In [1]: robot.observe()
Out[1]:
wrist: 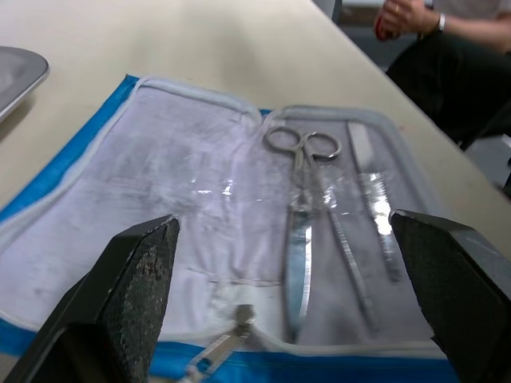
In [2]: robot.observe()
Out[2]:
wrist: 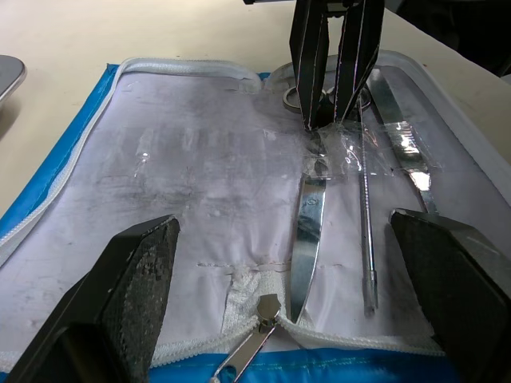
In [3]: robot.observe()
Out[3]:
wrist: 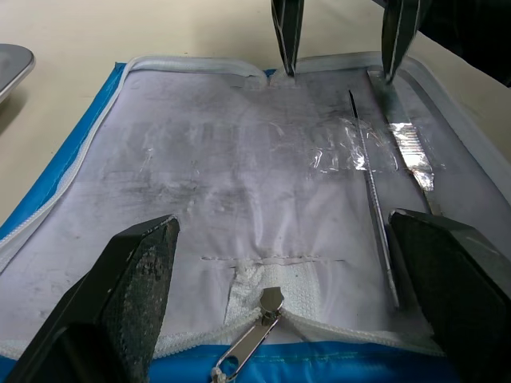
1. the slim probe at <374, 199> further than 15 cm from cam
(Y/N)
N.
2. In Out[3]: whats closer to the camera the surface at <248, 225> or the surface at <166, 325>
The surface at <166, 325>.
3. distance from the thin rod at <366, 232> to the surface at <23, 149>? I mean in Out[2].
16.6 cm.
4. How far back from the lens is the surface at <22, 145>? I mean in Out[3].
15.9 cm.
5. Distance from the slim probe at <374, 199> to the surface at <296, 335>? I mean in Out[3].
5.4 cm.
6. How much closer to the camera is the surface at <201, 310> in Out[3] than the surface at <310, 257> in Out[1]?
3.7 cm.
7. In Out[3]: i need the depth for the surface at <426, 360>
7.4 cm.
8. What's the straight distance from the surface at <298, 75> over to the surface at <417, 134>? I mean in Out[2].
5.6 cm.
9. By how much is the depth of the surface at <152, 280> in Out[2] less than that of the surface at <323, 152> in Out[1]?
9.8 cm.
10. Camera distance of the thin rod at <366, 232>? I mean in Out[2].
10.1 cm.
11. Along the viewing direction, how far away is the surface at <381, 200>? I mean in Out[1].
14.9 cm.
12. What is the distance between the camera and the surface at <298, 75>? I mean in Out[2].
13.4 cm.
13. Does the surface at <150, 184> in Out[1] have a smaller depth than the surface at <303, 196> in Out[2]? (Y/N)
N.
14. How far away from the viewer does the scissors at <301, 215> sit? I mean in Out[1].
14.0 cm.
